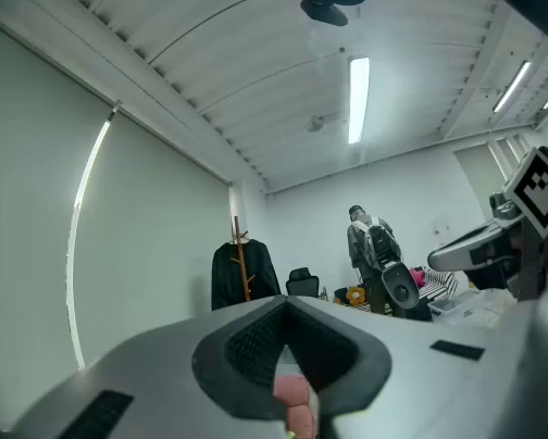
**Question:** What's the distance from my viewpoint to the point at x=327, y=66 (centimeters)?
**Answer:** 132.0cm or so.

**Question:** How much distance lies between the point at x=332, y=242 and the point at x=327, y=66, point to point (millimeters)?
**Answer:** 2768mm

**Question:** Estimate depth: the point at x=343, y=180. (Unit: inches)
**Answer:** The point at x=343, y=180 sits about 125.9in away.

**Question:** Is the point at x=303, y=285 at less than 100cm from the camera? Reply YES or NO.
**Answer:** NO

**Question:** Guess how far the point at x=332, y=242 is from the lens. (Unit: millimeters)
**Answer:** Maybe 3001mm.

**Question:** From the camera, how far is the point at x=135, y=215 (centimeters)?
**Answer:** Somewhere near 110.2cm.

